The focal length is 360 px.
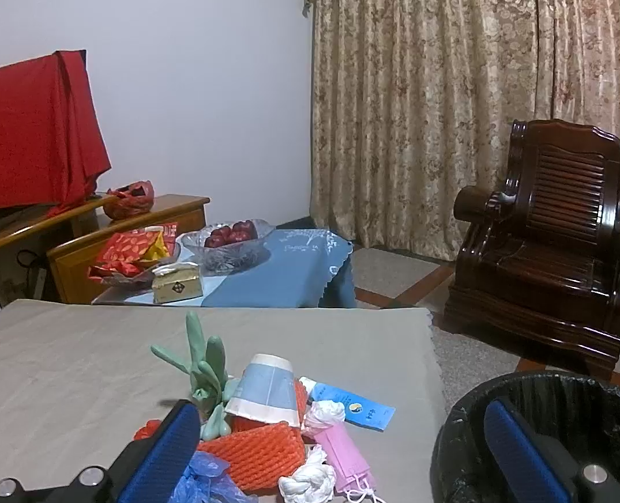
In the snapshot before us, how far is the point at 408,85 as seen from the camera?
6.924 ft

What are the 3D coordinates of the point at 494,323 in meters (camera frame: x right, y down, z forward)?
(0.745, 0.277, 1.272)

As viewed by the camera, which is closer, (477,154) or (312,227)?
(477,154)

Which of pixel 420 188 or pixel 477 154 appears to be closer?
pixel 477 154

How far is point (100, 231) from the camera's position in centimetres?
131.5

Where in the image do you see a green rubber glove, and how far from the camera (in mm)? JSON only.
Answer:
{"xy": [204, 367], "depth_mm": 386}

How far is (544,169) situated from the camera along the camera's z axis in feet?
4.948

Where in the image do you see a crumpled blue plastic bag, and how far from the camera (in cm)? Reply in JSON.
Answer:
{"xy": [204, 491], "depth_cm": 29.3}

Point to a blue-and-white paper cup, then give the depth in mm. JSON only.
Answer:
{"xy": [263, 388], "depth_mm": 361}

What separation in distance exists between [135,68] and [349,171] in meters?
1.661

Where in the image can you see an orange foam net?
(256, 451)

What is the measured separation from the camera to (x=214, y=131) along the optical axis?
2106mm

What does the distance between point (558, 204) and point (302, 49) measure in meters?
2.125

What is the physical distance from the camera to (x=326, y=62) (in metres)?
2.474

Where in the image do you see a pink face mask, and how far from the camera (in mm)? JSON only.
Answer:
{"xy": [345, 457], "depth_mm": 332}

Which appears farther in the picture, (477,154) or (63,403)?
(477,154)

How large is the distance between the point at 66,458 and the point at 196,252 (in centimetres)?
64.6

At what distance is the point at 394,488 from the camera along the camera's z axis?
311 mm

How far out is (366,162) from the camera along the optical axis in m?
2.447

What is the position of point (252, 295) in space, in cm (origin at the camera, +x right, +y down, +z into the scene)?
(-13.2, 9.8, 79.8)

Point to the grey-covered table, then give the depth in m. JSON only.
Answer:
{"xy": [53, 379], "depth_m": 0.510}

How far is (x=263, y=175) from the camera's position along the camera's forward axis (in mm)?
2477

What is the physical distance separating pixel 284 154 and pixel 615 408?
2.530 meters
